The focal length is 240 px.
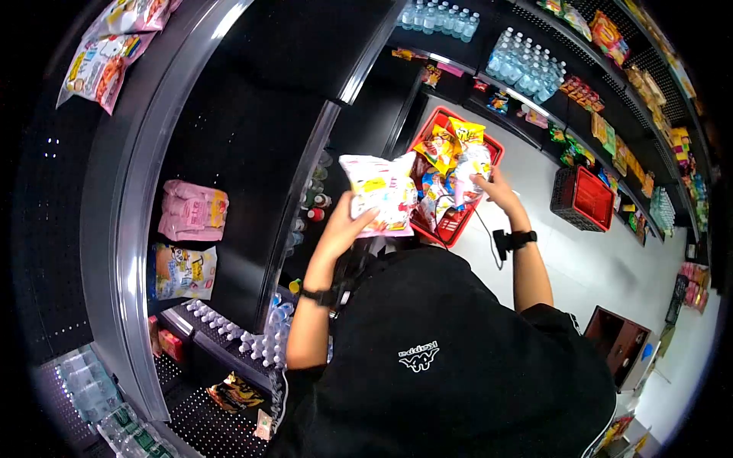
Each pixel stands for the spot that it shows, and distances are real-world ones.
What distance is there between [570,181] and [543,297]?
1452 millimetres

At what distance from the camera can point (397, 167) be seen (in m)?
0.408

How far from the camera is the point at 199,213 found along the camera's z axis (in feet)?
1.473

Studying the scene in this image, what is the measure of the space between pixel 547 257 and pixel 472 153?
55.49 inches

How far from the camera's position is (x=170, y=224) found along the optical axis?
1.219 feet

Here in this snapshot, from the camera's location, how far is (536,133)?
1286mm

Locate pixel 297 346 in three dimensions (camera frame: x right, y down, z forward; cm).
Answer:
(-13.6, 19.8, 38.4)

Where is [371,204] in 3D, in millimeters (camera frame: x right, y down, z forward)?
(1, -62, 428)

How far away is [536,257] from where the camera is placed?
0.385 m

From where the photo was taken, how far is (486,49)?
101.6cm

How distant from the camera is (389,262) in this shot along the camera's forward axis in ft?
1.656

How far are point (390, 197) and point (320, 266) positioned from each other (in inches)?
6.99

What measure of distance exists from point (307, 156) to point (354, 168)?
205 millimetres

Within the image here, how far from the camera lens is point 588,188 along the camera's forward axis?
105.8 cm

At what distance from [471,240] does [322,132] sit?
3.818 ft

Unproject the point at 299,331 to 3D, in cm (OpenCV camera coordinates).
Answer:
(-12.9, 17.0, 38.8)

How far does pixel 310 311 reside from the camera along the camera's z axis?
0.398 meters
